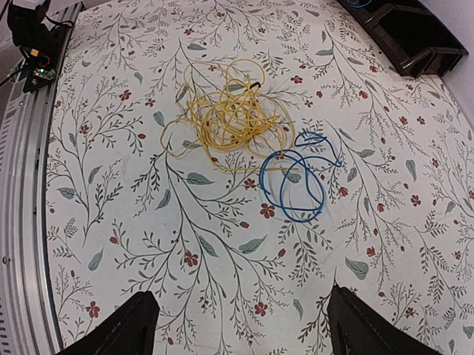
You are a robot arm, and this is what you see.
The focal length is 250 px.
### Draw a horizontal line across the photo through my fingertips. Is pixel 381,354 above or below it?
below

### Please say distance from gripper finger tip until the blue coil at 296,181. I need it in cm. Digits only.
20.5

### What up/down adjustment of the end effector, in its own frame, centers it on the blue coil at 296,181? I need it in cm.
3.9 down

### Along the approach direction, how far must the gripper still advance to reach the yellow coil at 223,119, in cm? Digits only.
25.1

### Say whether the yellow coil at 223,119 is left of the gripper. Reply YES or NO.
YES

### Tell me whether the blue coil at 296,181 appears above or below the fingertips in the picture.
above

